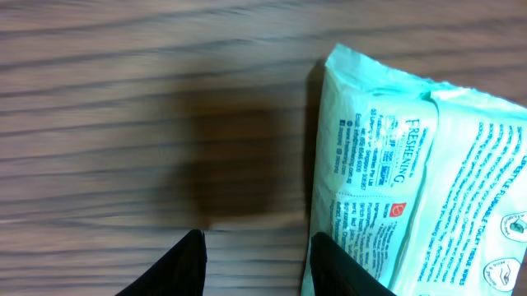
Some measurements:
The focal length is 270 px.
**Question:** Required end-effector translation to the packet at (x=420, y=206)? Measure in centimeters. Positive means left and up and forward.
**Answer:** -5.9, 1.0, 0.9

